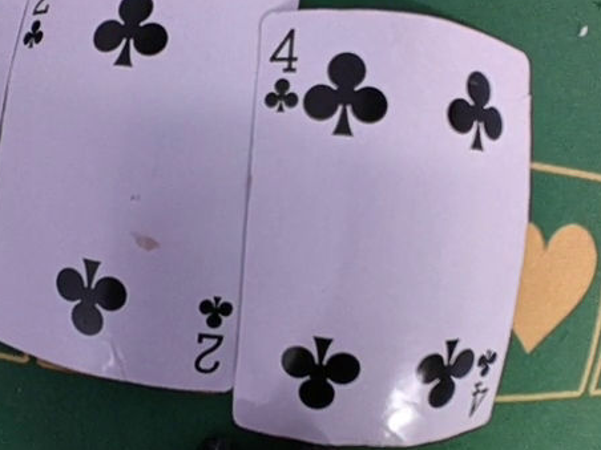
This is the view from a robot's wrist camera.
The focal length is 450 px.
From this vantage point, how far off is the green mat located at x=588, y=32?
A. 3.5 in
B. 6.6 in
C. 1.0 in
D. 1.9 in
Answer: A
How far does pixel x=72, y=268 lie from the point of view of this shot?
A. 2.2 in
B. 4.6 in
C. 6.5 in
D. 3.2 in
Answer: D
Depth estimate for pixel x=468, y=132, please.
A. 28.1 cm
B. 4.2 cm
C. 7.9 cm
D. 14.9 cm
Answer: C
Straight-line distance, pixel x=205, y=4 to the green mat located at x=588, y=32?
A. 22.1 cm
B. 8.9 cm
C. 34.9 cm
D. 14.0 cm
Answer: B
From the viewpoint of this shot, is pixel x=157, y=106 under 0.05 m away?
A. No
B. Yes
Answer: A
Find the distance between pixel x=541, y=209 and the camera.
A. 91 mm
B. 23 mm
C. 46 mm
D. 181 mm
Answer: A
